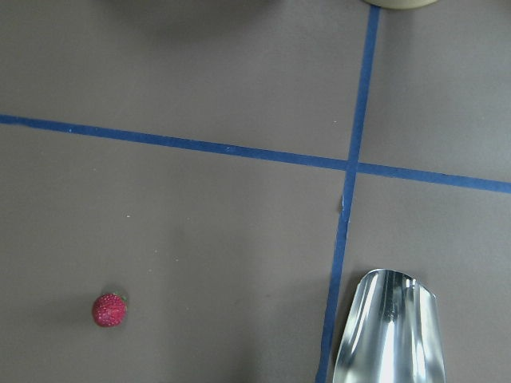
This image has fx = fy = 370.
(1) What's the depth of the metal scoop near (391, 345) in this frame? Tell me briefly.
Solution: 13.4 inches from the camera.
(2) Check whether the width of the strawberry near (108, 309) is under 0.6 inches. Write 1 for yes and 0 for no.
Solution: 0
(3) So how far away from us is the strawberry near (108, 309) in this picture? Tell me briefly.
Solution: I'd estimate 13.8 inches.
